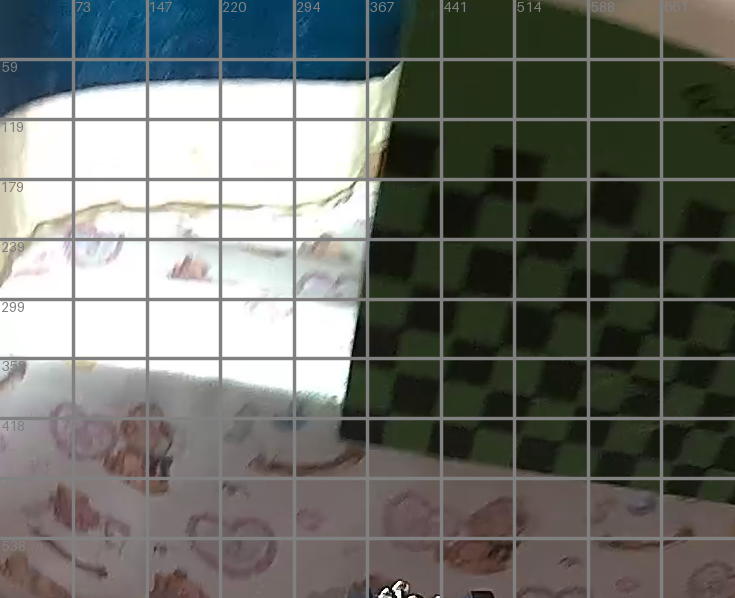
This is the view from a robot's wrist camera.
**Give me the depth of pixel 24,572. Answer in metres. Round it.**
0.24 meters.

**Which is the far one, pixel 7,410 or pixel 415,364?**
Pixel 7,410.

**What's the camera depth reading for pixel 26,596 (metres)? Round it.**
0.24 meters.

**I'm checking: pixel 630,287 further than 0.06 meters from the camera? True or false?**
True.

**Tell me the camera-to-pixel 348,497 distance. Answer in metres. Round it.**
0.21 meters.

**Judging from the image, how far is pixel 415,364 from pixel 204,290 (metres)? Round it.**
0.15 meters.

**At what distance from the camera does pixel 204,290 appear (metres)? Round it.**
0.28 meters.

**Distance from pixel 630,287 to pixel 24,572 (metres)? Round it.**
0.28 meters.

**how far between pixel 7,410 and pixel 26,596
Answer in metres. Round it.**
0.11 meters.

